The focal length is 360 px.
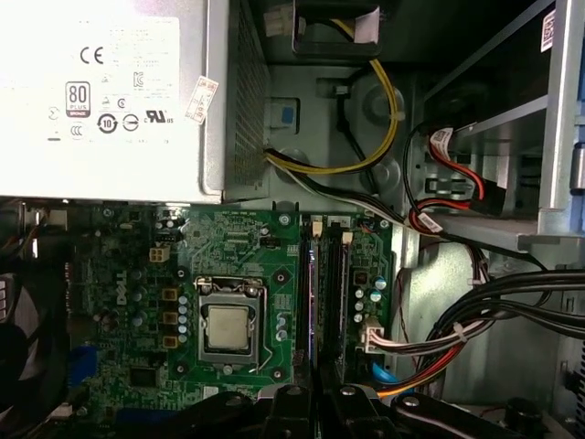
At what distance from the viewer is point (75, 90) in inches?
4.84

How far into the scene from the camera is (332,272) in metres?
0.26

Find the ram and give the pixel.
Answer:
(311,302)

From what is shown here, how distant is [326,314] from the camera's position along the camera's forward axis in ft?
0.86

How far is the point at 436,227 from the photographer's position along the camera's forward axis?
0.19 metres

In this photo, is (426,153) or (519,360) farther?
(519,360)

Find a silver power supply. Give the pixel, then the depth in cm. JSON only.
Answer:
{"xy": [101, 92], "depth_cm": 12.3}

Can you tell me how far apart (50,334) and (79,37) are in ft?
0.59

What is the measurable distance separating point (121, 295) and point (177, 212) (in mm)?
78

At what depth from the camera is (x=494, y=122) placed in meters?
0.16

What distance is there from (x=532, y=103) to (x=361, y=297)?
6.54 inches

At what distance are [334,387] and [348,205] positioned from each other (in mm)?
169

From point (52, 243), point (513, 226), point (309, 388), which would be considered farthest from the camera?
point (52, 243)

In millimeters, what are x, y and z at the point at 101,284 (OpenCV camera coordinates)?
(-146, 46, 276)

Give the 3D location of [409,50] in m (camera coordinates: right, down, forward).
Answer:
(0.073, -0.107, 0.222)

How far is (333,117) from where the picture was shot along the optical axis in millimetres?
269

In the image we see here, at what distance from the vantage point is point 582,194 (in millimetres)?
116

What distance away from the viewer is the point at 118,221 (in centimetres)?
27.2
